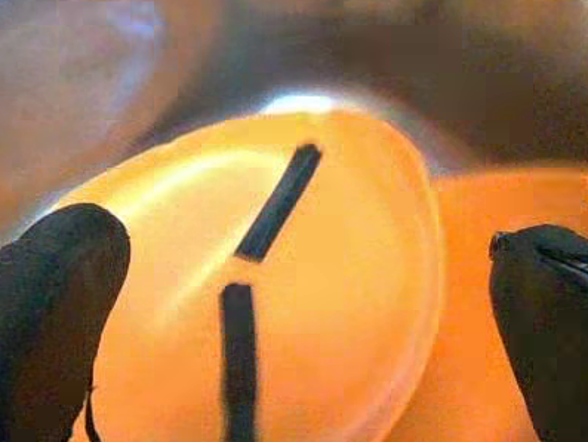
[INFO] depth of the spot at pixel (286, 295): 11.8 inches.
[INFO] lens-to-spot at pixel (55, 68) distance: 11.2 inches.
[INFO] closest to lens, the spot at pixel (403, 257) or the spot at pixel (92, 335): The spot at pixel (92, 335).
[INFO] estimated depth of the spot at pixel (251, 441): 9.7 inches.
[INFO] distance from camera to the spot at pixel (314, 312): 11.4 inches.
[INFO] the spot at pixel (169, 325) depth (from camera): 11.4 inches.
